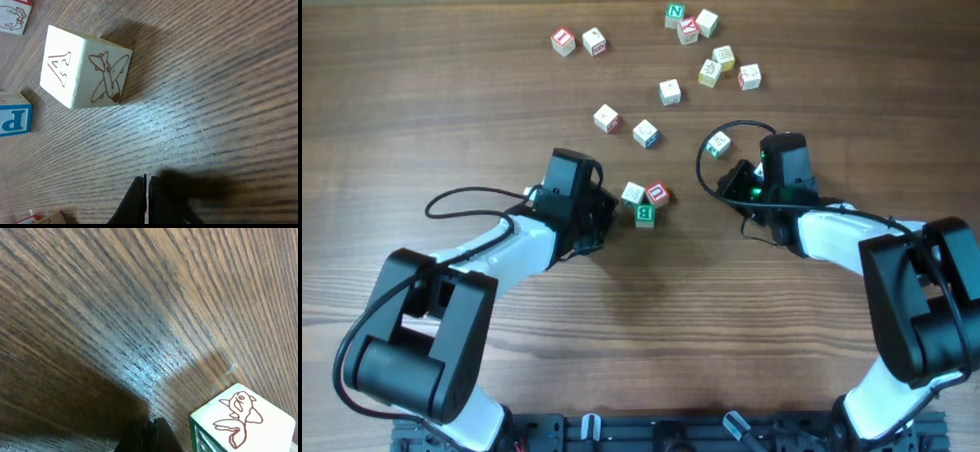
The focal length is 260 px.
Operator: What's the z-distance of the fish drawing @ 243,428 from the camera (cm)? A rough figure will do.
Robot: Around 10 centimetres
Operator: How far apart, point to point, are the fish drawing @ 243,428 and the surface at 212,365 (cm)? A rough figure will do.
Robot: Around 3 centimetres
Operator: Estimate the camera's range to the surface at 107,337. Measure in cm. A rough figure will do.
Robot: Around 7 centimetres
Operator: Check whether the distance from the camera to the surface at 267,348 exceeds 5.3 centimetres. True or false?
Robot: True
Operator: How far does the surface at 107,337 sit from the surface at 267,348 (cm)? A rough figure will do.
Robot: Around 9 centimetres
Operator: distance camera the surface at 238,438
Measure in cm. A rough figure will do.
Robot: Around 10 centimetres
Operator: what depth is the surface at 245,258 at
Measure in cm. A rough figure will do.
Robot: Around 9 centimetres
